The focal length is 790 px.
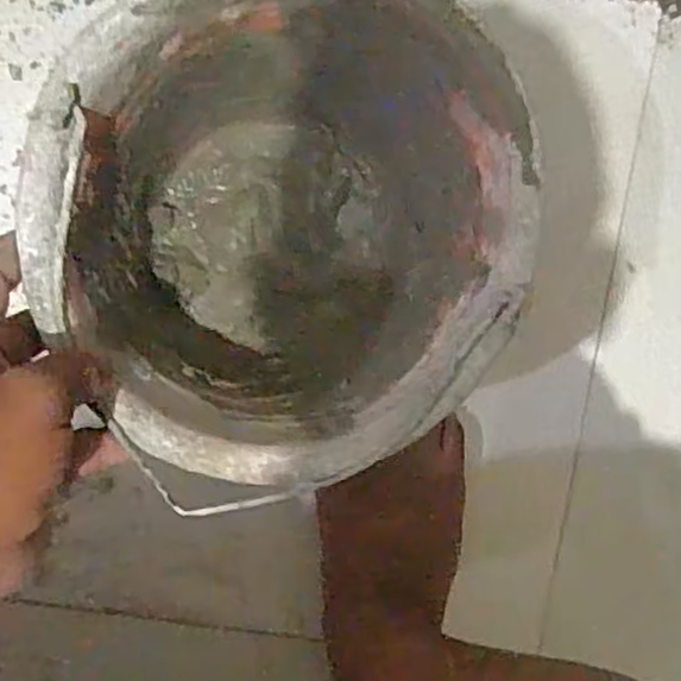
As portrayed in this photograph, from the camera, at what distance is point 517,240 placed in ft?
1.303

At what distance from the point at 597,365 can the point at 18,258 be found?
1.298ft

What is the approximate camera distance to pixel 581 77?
0.547 meters

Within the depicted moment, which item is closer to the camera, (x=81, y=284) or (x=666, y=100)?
(x=81, y=284)

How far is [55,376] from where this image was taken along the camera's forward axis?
1.004 feet

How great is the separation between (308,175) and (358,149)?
3.7cm

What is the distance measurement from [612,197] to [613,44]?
106 millimetres

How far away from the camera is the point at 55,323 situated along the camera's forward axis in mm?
357

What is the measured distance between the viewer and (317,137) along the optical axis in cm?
51.3

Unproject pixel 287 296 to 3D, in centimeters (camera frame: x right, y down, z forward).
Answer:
(-3.6, -3.0, 52.6)

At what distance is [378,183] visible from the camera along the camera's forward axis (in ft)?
1.674

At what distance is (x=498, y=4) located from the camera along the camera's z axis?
1.770 ft

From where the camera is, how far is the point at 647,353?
0.568 metres

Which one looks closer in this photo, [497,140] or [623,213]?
[497,140]

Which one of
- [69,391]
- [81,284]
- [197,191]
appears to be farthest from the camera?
[197,191]

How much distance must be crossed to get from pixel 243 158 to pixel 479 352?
0.221m

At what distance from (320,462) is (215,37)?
218 millimetres

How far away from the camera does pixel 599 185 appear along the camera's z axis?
1.841 ft

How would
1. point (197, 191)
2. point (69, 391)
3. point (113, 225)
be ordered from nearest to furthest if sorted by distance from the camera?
point (69, 391), point (113, 225), point (197, 191)

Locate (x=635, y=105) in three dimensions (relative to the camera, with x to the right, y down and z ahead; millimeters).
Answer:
(209, -167, 561)

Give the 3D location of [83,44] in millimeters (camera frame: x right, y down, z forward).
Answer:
(-114, -131, 347)

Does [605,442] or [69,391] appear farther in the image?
[605,442]
